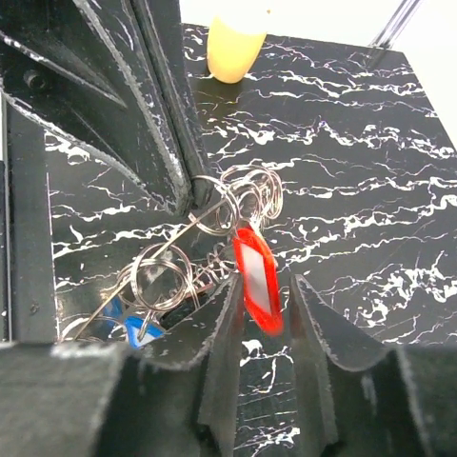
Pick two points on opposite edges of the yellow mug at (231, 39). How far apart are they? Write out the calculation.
Real span ≈ 7.6 cm
Opposite edges: (208, 30), (259, 50)
Span in pixels = sqrt((259 - 208)^2 + (50 - 30)^2) = 55 px
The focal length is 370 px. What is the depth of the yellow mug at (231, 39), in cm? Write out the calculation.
Distance = focal length * real span / span in pixels = 370 * 7.6 / 55 = 51.1 cm
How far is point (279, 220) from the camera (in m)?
0.51
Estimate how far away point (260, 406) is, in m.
0.40
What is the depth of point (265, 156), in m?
0.55
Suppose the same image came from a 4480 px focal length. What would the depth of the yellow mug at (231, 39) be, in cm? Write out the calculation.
Distance = focal length * real span / span in pixels = 4480 * 7.6 / 55 = 619.1 cm
